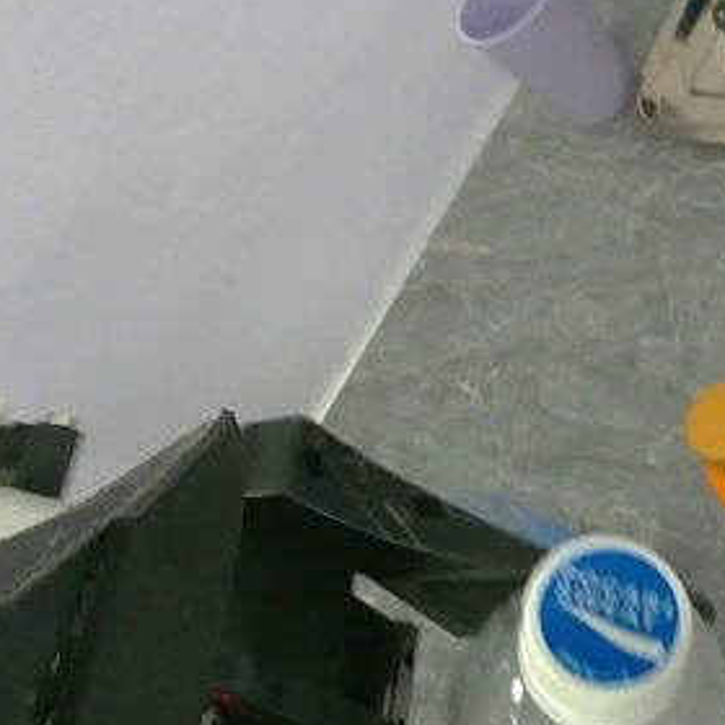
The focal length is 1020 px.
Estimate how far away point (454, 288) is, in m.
0.80
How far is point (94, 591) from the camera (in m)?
0.09
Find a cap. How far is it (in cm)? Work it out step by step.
Position in the image: (604, 635)
Edge pixels: (519, 624), (690, 649)
Apparent span = √((690 − 519)² + (649 − 624)²) = 173 px
Real span ≈ 3.0 cm
Depth = focal length × real span / apparent span = 1020 × 3.0 / 173 = 17.7 cm
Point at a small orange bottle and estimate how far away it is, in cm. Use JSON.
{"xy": [721, 415], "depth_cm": 46.6}
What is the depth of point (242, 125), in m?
0.79
